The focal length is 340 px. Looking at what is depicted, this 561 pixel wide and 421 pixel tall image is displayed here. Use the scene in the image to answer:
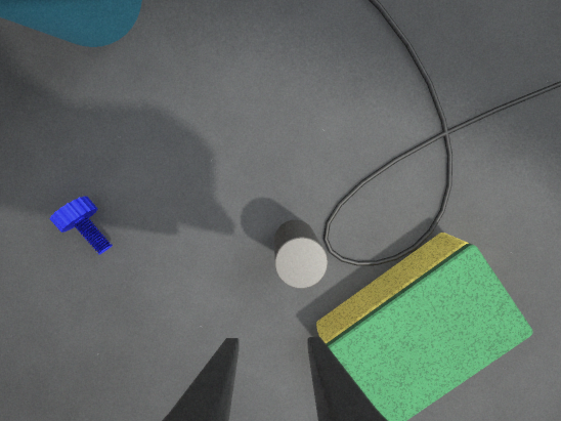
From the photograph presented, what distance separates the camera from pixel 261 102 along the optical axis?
0.215 meters

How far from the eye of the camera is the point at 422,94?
216mm

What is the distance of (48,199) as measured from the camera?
0.221m

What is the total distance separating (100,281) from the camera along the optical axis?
9.02 inches

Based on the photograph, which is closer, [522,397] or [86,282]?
[86,282]

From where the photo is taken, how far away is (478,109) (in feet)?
0.717

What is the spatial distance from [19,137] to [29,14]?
0.097m

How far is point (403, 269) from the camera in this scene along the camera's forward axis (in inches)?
8.56

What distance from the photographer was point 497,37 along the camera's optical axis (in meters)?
0.212

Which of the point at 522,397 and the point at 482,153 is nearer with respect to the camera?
the point at 482,153

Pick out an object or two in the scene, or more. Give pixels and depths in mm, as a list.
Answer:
- bolt (80, 219): 207 mm
- cylinder (299, 255): 175 mm
- sponge (424, 327): 198 mm

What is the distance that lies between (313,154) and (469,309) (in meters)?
0.131

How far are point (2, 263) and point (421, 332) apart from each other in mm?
268

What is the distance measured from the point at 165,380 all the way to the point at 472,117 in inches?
10.74

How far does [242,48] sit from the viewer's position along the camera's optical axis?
0.210m

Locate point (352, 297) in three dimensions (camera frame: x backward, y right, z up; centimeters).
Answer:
(-23.0, 4.9, -5.9)

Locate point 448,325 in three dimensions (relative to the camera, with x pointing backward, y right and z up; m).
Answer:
(-0.199, 0.099, -0.067)
